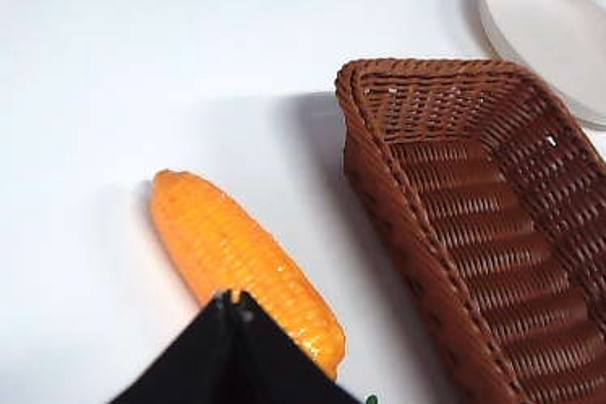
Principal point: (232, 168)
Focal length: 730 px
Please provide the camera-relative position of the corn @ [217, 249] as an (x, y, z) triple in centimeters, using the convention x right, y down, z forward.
(-0.7, 3.9, 35.7)
